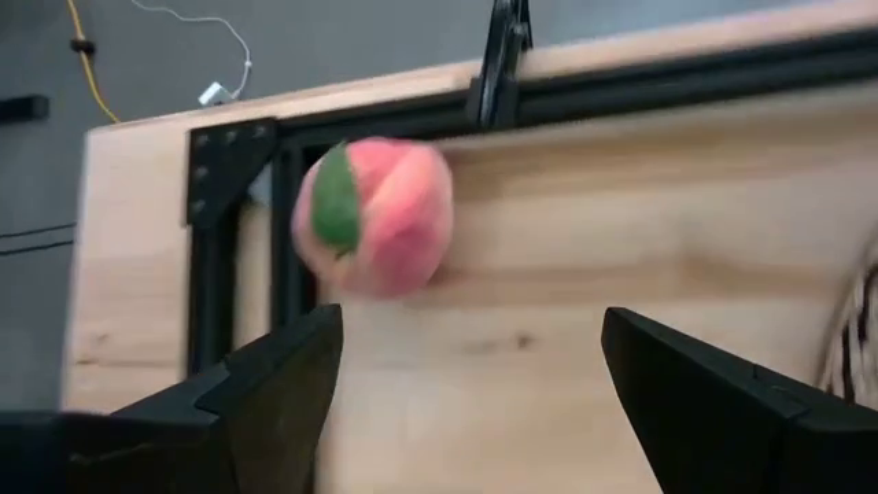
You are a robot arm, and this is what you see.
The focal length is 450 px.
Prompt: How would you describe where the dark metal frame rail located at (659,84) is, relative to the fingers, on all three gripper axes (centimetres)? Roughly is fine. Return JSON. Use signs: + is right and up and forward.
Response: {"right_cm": 10, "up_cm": 6, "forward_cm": 15}

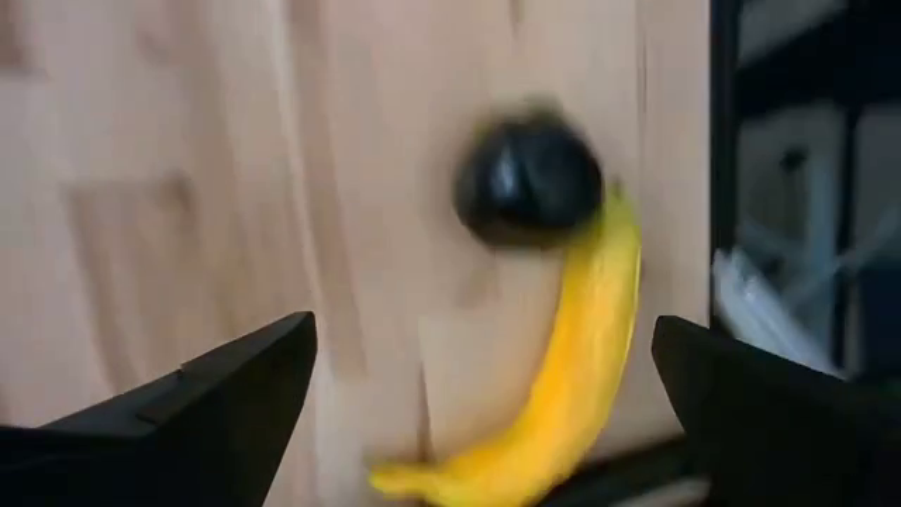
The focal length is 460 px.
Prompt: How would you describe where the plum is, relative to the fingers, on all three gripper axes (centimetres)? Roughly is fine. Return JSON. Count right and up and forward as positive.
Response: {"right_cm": 2, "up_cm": 2, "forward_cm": 10}

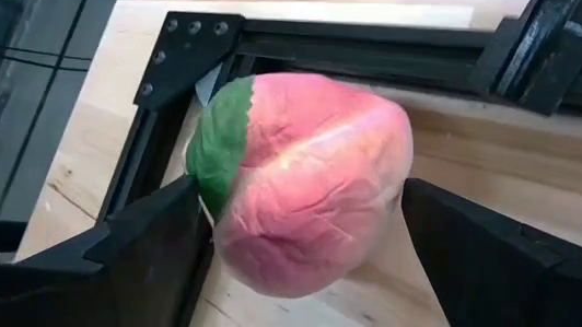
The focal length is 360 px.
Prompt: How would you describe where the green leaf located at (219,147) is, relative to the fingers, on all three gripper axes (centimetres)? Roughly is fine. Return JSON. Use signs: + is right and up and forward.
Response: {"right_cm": -3, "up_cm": 2, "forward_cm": 0}

